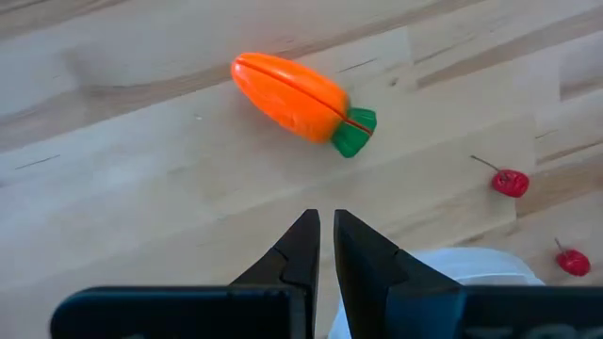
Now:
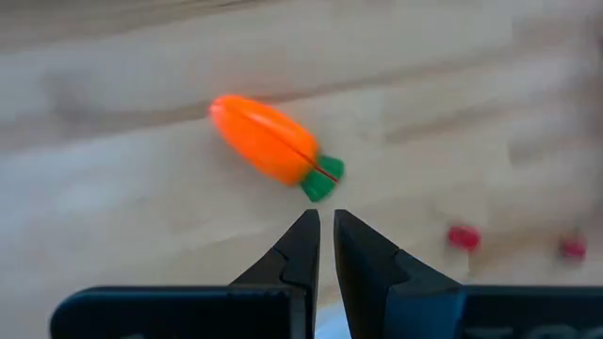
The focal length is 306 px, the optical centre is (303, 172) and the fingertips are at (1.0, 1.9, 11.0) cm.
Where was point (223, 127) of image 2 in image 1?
[248, 88]
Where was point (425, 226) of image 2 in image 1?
[465, 174]
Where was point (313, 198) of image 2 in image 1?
[346, 154]
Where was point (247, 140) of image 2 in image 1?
[273, 100]
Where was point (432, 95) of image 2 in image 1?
[465, 28]
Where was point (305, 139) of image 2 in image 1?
[334, 92]
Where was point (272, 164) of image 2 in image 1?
[301, 122]
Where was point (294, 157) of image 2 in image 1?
[323, 113]
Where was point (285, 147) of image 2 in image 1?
[313, 103]
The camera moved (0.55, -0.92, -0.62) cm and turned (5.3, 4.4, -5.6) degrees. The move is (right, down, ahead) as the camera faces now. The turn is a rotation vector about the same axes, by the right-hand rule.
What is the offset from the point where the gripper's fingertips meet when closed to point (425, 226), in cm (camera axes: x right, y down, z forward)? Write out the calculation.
Same point in image 1: (465, 174)
Lens distortion: small
Without the rotation = (465, 174) rotated by (-5.3, -4.4, 5.6) degrees = (435, 216)
Shift in x = 435 - 425 = 10 px
Pixels from centre = 435 - 303 = 132 px
Depth = (focal length * move right - pixels from centre * move ahead) / shift = (306 * 0.55 - 132 * (-0.62)) / 10 = (168.3 - (-81.84)) / 10 = 250.14 / 10 = 25.0 cm
Right of the camera = (x - centre x) * depth / focal length = (425 - 303) * 25.0 / 306 = 10.0 cm
Down from the camera = (y - centre y) * depth / focal length = (226 - 172) * 25.0 / 306 = 4.4 cm
From the fingertips = (right, down, depth) - fingertips = (10.0, 4.4, 25.0) - (1.0, 1.9, 11.0) = (9.0, 2.5, 14.0) cm
Between the fingers? no
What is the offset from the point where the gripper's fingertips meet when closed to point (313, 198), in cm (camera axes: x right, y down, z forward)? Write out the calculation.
Same point in image 1: (346, 154)
Lens distortion: small
Without the rotation = (346, 154) rotated by (-5.3, -4.4, 5.6) degrees = (322, 185)
Shift in y = 185 - 198 = -13 px
Pixels from centre = 185 - 172 = 13 px
Depth = (focal length * move down - pixels from centre * move ahead) / shift = (306 * (-0.92) - 13 * (-0.62)) / (-13) = (-281.52 - (-8.06)) / (-13) = -273.46 / (-13) = 21.0 cm
Right of the camera = (x - centre x) * depth / focal length = (313 - 303) * 21.0 / 306 = 0.7 cm
Down from the camera = (y - centre y) * depth / focal length = (198 - 172) * 21.0 / 306 = 1.8 cm
From the fingertips = (right, down, depth) - fingertips = (0.7, 1.8, 21.0) - (1.0, 1.9, 11.0) = (-0.3, -0.1, 10.0) cm
Between the fingers? no
